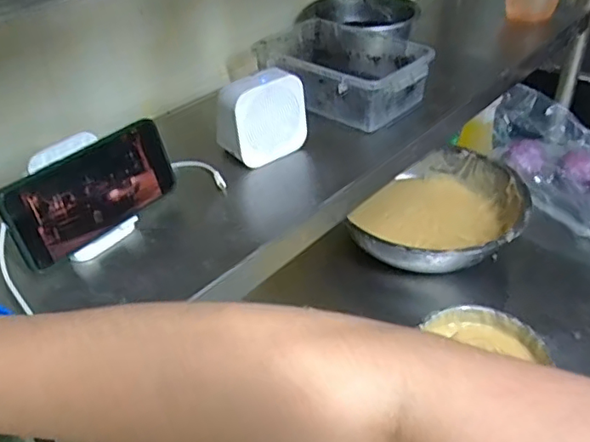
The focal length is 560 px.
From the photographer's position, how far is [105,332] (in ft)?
0.761

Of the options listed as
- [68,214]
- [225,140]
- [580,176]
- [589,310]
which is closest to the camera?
[68,214]

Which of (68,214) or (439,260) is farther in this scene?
(439,260)

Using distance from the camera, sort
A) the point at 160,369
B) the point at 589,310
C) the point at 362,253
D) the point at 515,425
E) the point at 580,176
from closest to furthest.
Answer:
1. the point at 515,425
2. the point at 160,369
3. the point at 589,310
4. the point at 362,253
5. the point at 580,176

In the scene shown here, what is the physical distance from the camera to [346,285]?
0.950 meters

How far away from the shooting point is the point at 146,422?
0.723ft

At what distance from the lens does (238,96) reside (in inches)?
23.13

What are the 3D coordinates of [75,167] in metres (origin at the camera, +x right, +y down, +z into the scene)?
(-0.190, -0.047, 0.487)

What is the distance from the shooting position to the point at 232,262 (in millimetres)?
505

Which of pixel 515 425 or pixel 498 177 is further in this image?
pixel 498 177

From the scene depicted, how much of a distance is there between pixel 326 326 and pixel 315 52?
690 mm

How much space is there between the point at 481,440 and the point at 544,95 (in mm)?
1163

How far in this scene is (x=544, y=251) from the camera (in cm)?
98.6

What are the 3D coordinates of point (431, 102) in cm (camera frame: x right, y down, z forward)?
(18.3, -15.9, 75.7)

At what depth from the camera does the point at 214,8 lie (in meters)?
0.757

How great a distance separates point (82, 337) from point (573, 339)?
74.3cm

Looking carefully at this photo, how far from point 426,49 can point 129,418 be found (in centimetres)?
63.8

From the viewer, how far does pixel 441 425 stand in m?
0.200

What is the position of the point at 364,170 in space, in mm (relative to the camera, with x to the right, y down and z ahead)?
(78, -57, 635)

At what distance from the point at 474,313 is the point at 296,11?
0.558m

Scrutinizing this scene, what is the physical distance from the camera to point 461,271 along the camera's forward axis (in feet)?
2.998

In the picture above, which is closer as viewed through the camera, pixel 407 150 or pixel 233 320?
pixel 233 320

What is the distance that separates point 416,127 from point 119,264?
0.407 m
